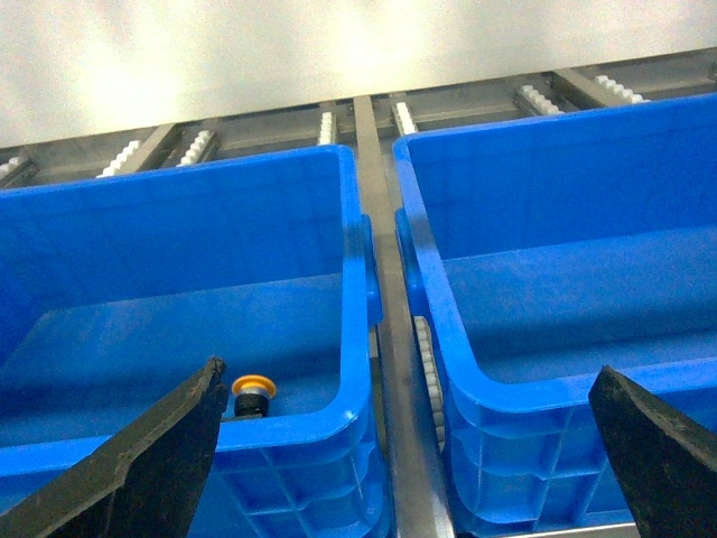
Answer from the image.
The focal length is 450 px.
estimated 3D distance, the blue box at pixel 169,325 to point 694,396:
49 centimetres
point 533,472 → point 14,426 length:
48 centimetres
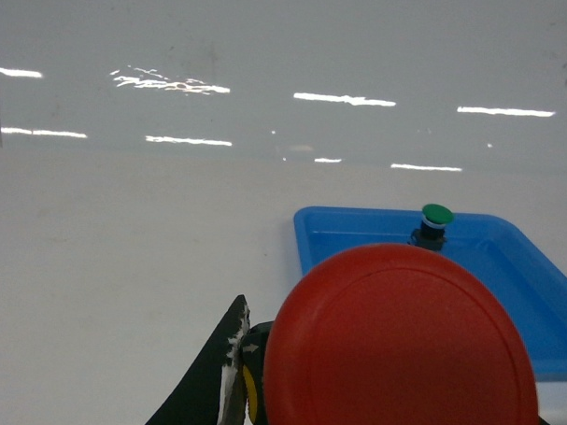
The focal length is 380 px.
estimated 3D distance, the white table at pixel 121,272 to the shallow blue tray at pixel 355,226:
31 centimetres
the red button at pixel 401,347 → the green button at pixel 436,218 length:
43 centimetres
